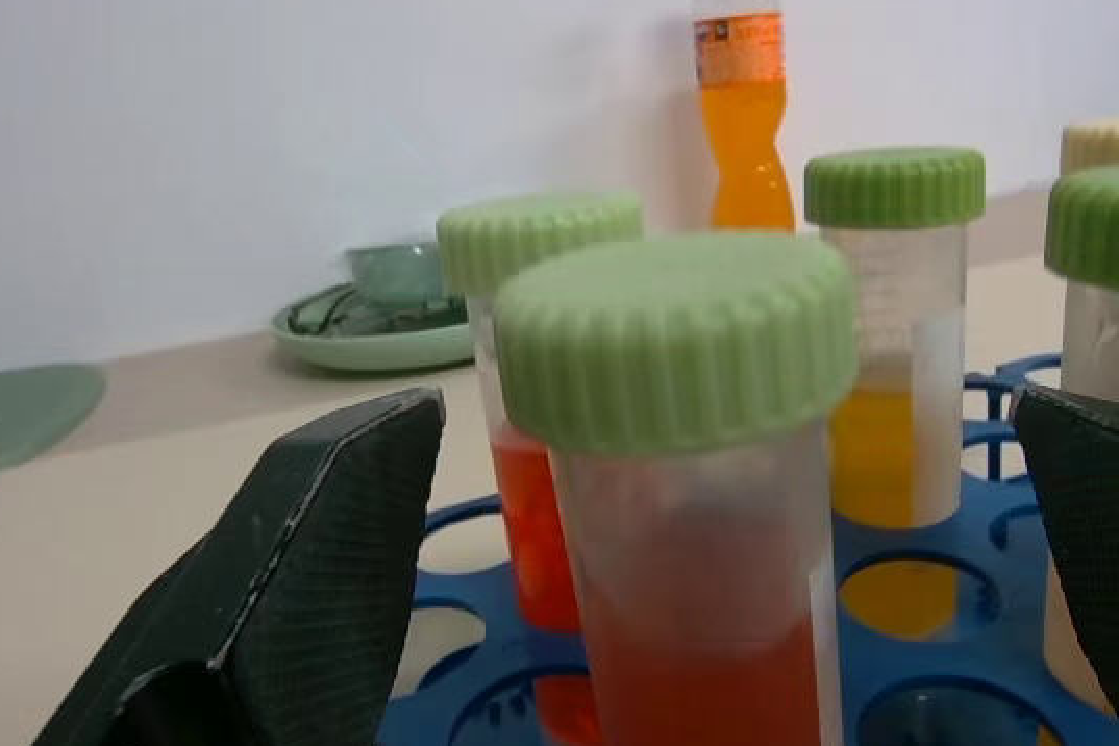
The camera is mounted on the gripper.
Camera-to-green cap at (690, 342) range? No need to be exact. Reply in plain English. About 72 millimetres.
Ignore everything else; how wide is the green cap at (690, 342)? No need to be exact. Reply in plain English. About 34 millimetres, judging by the image.
